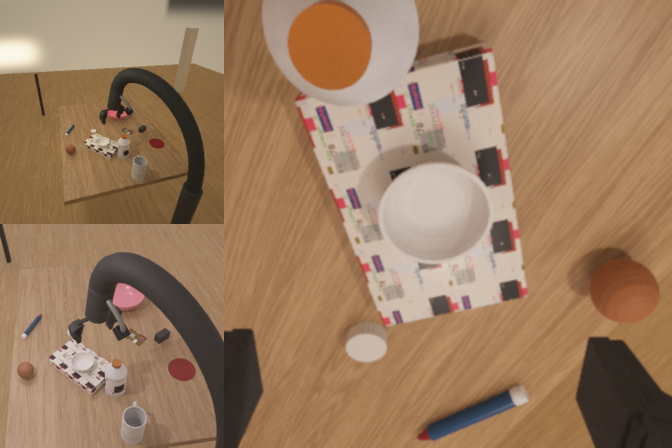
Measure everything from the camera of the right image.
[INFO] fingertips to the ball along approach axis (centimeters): 20.1
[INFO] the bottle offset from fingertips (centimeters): 2.9 left; 9.1 up; 6.4 forward
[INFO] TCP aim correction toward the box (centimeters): 1.2 left; 2.9 up
